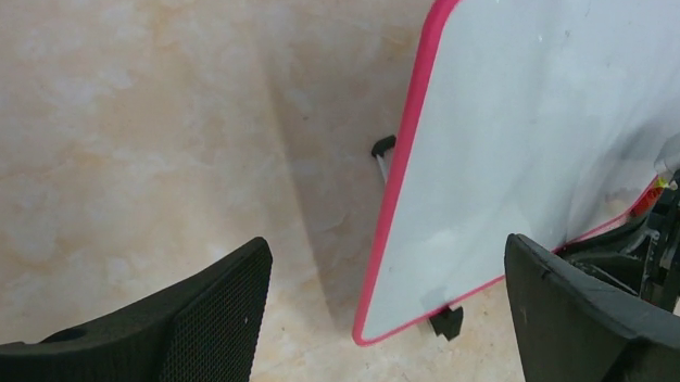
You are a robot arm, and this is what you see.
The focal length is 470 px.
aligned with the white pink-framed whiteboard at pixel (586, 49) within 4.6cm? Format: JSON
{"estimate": false}

